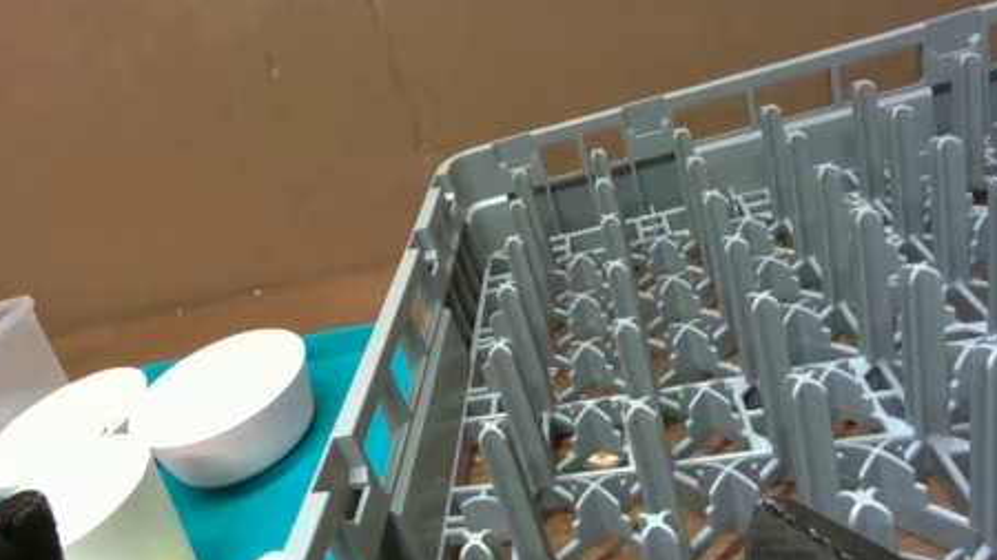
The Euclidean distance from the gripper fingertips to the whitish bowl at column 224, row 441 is 34.0 centimeters.
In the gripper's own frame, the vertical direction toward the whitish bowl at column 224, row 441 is down.
